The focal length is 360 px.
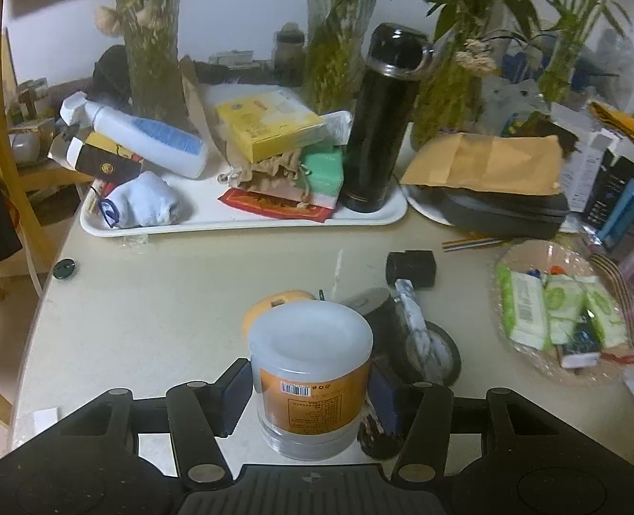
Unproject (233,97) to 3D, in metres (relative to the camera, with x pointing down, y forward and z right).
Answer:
(-0.220, 0.442, -0.112)

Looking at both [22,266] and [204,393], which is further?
[22,266]

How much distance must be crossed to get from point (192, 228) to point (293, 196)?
0.417 feet

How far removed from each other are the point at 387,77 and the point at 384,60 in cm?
2.0

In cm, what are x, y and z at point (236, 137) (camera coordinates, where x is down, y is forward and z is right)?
(-14.0, 38.8, -9.1)

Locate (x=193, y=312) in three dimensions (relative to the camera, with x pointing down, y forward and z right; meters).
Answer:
(0.053, 0.333, -0.121)

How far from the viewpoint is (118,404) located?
0.080 metres

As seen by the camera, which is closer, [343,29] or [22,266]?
[343,29]

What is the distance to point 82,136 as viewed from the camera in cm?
37.6

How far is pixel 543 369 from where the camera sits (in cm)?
31.5

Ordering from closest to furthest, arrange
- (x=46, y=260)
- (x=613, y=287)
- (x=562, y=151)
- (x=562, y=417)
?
(x=562, y=417) → (x=613, y=287) → (x=562, y=151) → (x=46, y=260)

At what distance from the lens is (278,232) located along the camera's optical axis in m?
0.422

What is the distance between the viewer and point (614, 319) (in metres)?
0.345

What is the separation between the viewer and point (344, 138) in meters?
0.450

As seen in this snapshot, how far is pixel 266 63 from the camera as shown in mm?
800

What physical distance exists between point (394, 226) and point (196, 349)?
0.290 m

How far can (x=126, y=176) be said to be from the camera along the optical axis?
1.386ft

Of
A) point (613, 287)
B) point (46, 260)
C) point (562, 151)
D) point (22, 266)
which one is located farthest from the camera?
point (22, 266)

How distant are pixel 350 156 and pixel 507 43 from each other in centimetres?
88.0

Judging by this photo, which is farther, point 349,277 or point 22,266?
point 22,266

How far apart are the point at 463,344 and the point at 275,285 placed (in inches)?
8.20

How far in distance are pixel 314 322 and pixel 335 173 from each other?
0.988 feet

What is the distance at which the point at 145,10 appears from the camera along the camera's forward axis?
20.5 cm
